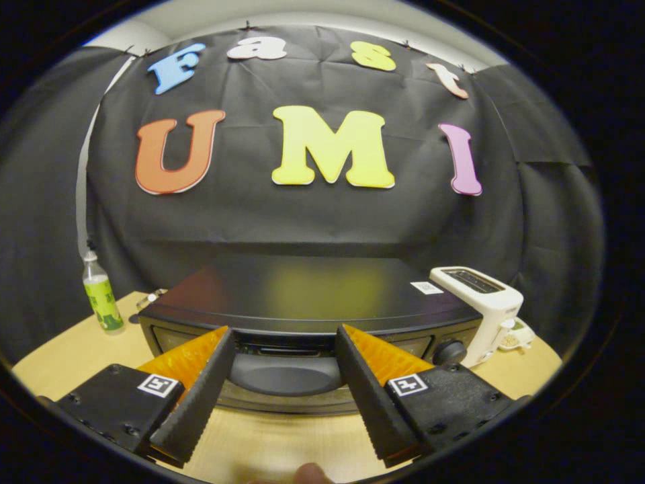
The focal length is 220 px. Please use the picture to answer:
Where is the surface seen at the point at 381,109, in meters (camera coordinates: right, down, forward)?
(0.228, -0.518, 0.587)

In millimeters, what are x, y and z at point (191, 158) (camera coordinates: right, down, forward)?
(-372, -288, 501)

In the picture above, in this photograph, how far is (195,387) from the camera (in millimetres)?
59

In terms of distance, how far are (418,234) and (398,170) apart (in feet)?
0.771

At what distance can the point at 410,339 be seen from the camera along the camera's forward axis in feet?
0.472

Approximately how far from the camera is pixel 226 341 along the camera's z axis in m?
0.108

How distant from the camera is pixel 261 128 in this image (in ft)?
1.754

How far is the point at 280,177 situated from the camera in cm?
56.1

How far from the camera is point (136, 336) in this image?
0.255 metres

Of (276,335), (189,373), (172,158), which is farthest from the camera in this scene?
(172,158)

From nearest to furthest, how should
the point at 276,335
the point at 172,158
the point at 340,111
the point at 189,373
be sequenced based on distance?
the point at 189,373 < the point at 276,335 < the point at 172,158 < the point at 340,111

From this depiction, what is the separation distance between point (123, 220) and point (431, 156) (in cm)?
105.0

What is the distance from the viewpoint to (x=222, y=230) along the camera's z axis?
544 millimetres

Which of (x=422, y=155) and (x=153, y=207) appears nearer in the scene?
(x=153, y=207)

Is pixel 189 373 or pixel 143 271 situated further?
pixel 143 271

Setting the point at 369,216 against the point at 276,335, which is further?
the point at 369,216

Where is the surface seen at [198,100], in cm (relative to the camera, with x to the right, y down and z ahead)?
(-38.3, -55.6, 47.5)

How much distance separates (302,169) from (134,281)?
69.2cm

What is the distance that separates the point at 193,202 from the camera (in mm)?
520

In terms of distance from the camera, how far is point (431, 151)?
2.008 ft

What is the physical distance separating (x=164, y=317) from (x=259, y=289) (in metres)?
0.100

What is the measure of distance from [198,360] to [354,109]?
0.772m

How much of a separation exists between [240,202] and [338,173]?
11.35 inches
